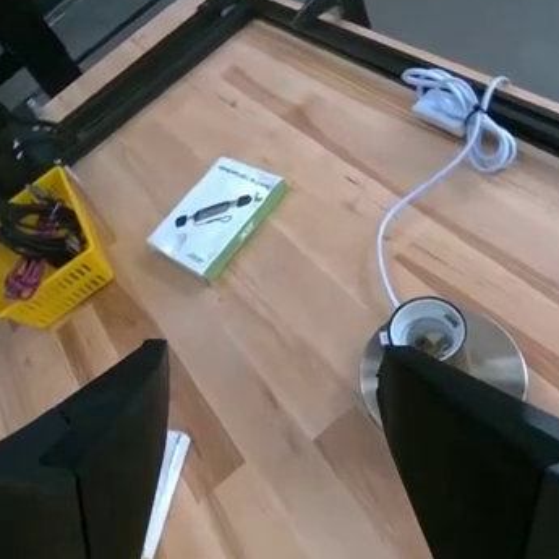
<question>Sideways, where's the small yellow basket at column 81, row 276 compared to the fingertips?
A: left by 15.2cm
B: right by 15.2cm</question>
<answer>A</answer>
